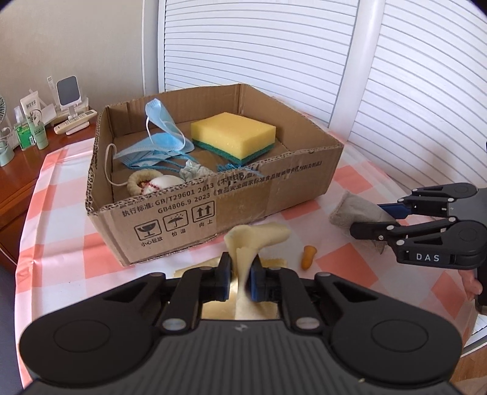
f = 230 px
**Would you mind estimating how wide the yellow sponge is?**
11.3 centimeters

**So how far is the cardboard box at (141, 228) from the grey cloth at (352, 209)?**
20.0 centimeters

